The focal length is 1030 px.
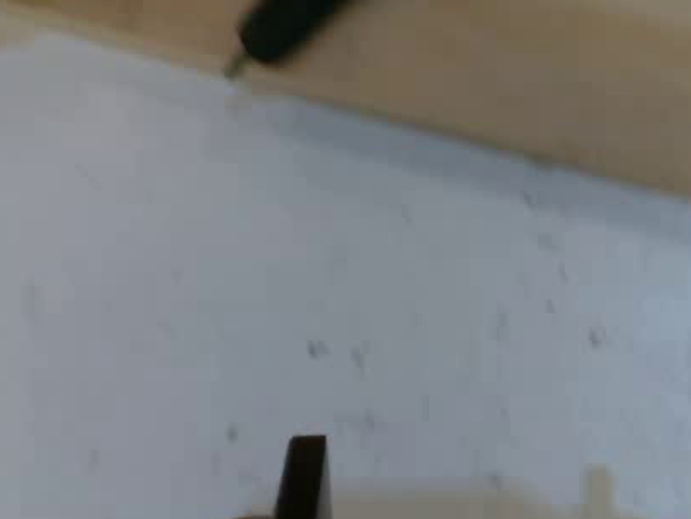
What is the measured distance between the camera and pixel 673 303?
0.30 meters

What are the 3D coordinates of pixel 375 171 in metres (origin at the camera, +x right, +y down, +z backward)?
(0.010, -0.028, -0.329)

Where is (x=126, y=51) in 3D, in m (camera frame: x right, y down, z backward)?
(-0.075, -0.071, -0.356)

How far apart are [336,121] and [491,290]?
0.07 m

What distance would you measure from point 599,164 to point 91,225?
167mm

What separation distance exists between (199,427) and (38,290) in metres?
0.07

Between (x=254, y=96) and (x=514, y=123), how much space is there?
87 mm

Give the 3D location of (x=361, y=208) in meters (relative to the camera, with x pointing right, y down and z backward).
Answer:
(0.005, -0.016, -0.328)

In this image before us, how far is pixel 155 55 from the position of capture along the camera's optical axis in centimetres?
35.3

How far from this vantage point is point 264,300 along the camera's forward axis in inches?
12.95

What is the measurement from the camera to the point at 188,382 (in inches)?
12.98

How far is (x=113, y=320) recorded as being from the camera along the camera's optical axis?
340 millimetres

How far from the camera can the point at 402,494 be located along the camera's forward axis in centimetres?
30.8

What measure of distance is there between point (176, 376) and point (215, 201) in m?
0.06

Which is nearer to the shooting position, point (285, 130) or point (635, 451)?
point (635, 451)

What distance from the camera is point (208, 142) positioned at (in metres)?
0.34

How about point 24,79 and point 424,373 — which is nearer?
point 424,373

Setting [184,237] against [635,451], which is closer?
[635,451]

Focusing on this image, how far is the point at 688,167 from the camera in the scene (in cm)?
30.4

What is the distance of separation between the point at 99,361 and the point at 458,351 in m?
0.12

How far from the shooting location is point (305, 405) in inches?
12.58
